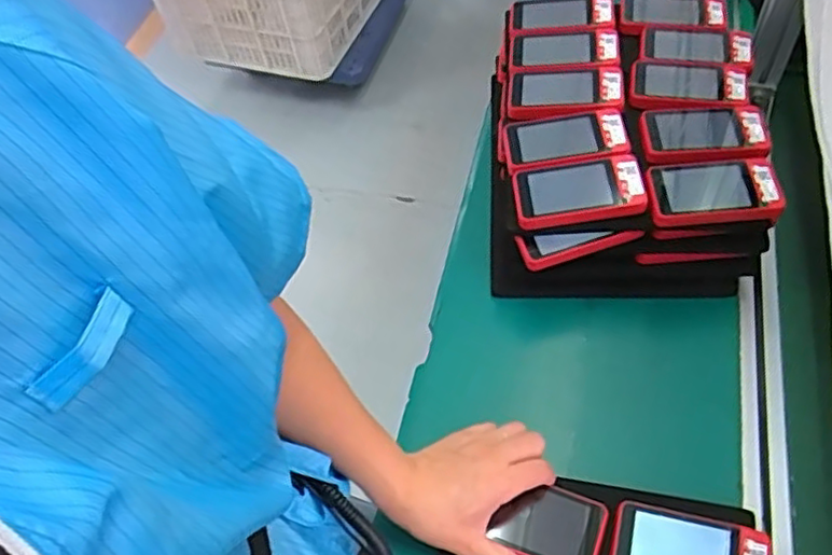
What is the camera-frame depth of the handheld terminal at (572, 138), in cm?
70.5
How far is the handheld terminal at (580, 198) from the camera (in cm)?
66.5
